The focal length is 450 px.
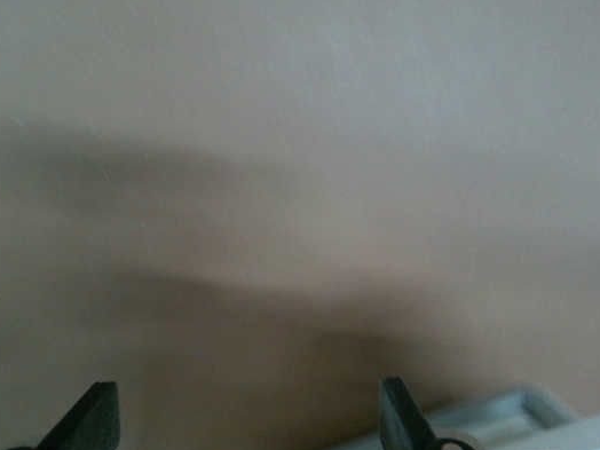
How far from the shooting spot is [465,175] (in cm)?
26.1

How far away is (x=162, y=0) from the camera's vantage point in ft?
0.715

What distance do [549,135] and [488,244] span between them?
7.1 cm

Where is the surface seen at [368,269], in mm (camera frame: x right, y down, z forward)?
(41, 27, 270)

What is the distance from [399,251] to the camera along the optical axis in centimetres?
26.9

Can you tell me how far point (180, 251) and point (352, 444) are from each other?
0.561 ft

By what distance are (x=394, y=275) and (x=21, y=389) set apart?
24.0 cm

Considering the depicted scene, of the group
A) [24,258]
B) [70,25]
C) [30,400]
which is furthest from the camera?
[30,400]

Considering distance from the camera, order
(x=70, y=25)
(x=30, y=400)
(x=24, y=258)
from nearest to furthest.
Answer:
(x=70, y=25)
(x=24, y=258)
(x=30, y=400)

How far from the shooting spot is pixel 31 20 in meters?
0.213

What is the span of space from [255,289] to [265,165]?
0.243ft

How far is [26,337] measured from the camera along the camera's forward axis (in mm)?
256

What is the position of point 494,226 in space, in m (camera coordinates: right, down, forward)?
(0.117, 0.001, 0.272)

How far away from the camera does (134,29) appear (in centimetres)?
22.0

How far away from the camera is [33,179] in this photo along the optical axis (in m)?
0.233

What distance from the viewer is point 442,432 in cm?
28.0

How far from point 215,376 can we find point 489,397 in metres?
0.181

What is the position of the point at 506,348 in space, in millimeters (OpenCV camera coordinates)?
(135, 81, 296)

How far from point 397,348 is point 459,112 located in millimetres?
149

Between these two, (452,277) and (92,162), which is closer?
(92,162)

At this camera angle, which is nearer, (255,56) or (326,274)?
(255,56)

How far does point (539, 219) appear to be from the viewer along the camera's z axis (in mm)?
274

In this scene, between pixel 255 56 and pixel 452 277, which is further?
pixel 452 277
